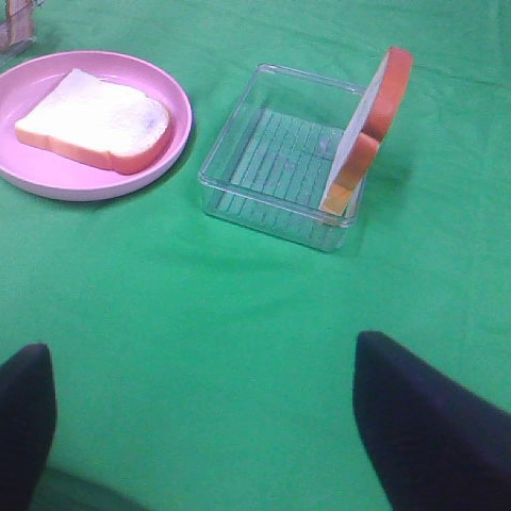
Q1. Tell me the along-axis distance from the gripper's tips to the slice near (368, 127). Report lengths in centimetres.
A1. About 30 cm

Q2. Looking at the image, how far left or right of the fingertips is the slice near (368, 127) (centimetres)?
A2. 13 cm to the right

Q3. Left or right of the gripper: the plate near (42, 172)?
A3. Left

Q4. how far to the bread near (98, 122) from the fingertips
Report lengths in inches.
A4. About 16 in

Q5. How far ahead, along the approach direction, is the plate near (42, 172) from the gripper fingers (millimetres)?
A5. About 378 mm

